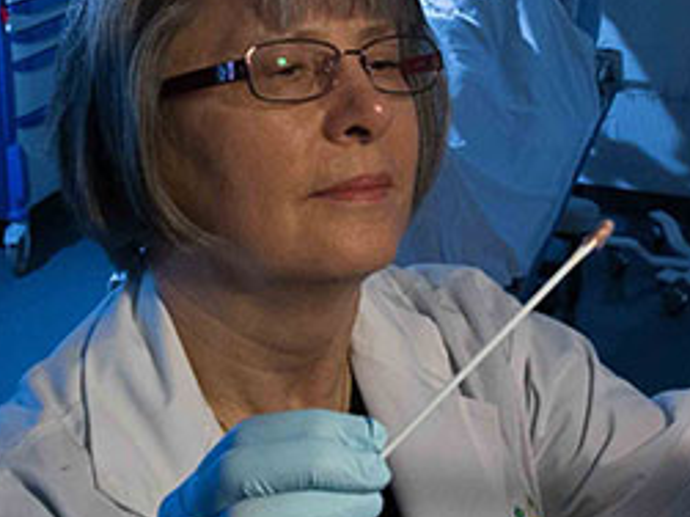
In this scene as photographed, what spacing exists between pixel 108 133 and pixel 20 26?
3121mm

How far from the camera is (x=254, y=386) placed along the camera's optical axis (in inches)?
47.0

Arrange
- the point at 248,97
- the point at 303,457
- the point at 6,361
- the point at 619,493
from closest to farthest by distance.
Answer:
the point at 303,457 < the point at 248,97 < the point at 619,493 < the point at 6,361

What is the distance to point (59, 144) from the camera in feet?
3.96

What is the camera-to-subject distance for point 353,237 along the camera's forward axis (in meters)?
1.07

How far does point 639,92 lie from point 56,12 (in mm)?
1844

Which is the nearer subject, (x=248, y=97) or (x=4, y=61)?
(x=248, y=97)

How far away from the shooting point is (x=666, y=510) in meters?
1.26

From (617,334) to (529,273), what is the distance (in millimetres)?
952

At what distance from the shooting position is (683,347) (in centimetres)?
377

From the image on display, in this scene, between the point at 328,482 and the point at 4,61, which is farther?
the point at 4,61

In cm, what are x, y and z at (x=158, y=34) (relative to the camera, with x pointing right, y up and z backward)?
(-13, 16, -109)

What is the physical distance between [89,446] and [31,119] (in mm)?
3352

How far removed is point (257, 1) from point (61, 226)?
11.9 ft

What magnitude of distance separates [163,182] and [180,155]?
0.08 ft

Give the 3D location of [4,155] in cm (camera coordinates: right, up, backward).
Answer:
(-93, 28, -423)

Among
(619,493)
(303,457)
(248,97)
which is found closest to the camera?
(303,457)

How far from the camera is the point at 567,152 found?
3140 mm

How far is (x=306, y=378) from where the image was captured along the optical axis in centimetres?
121

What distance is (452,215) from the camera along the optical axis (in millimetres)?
2728

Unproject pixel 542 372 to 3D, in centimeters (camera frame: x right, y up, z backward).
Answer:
(18, -10, -131)

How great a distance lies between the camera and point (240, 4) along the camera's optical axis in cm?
110
